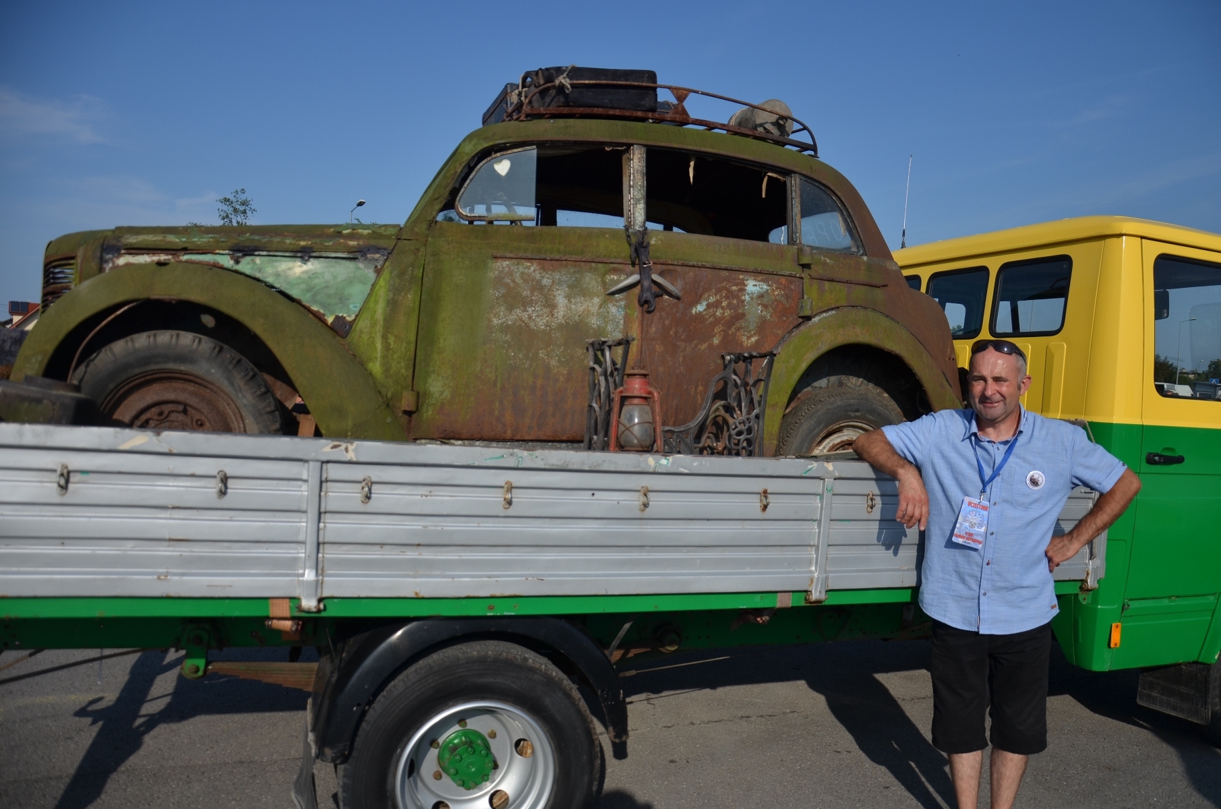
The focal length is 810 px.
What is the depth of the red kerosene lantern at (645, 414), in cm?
332.6
